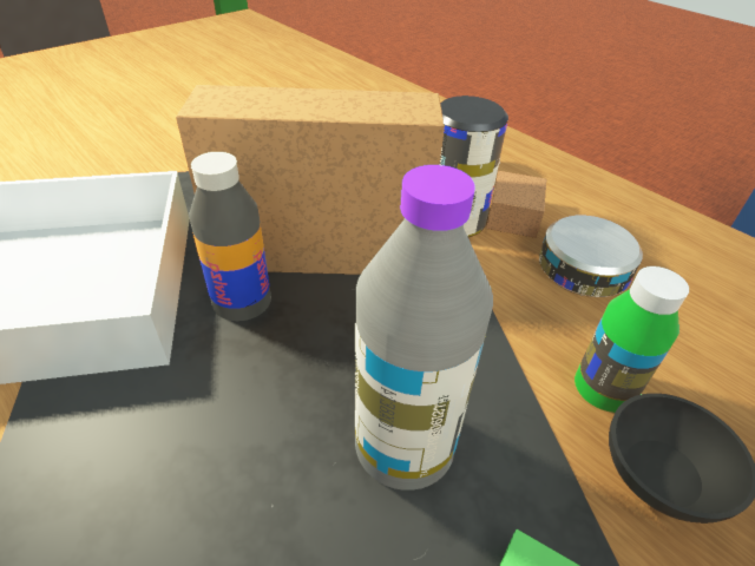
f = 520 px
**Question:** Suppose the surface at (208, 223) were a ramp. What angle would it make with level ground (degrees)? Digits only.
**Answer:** 66

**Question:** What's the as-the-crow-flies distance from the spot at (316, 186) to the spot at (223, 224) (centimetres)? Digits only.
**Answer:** 8.4

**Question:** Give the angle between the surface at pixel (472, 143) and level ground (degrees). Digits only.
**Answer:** 90

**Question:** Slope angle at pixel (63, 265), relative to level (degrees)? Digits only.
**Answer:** 0

